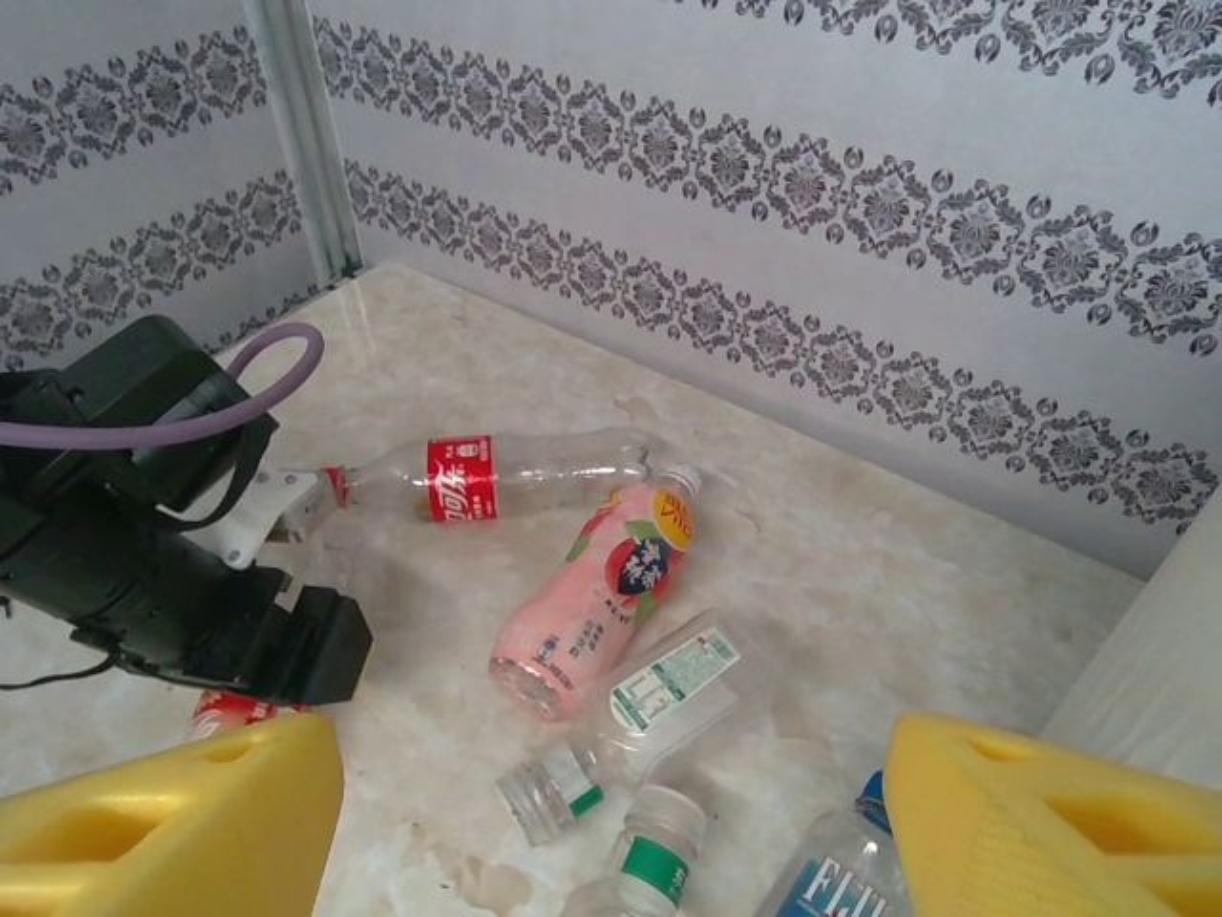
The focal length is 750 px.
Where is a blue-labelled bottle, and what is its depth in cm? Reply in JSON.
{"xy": [831, 883], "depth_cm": 34.7}
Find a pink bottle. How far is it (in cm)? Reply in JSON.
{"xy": [602, 593], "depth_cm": 45.8}
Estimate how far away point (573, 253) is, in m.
0.690
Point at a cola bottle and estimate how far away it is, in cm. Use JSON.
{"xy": [487, 478], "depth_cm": 52.8}
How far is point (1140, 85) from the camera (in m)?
0.402
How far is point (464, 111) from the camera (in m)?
0.661
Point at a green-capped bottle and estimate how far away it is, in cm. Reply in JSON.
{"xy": [650, 860], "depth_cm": 35.9}
